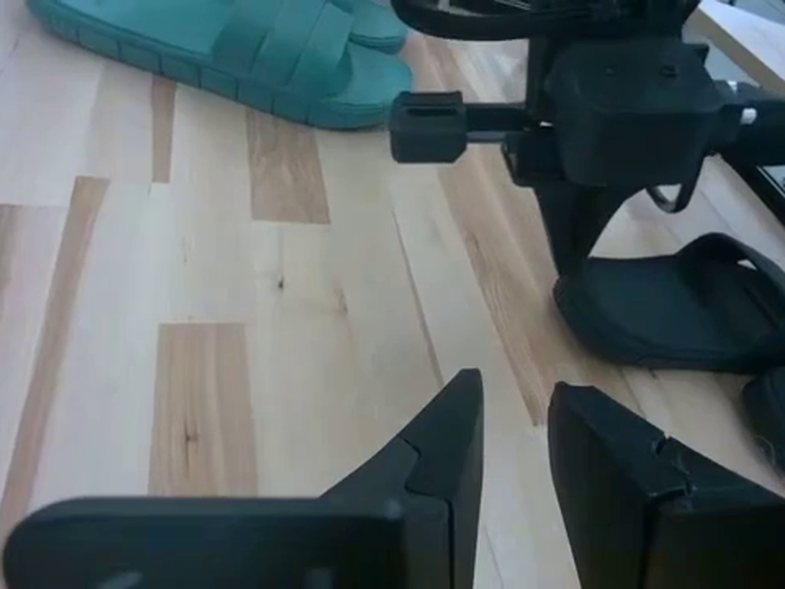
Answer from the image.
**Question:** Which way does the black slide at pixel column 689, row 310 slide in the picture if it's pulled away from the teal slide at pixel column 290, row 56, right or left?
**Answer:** right

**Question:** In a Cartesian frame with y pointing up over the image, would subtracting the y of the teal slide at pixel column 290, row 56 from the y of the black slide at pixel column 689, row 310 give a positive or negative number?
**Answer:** negative

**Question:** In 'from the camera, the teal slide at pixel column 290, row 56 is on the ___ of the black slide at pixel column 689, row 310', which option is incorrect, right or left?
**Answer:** right

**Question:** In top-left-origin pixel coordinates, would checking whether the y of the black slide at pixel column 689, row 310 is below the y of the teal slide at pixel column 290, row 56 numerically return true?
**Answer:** no

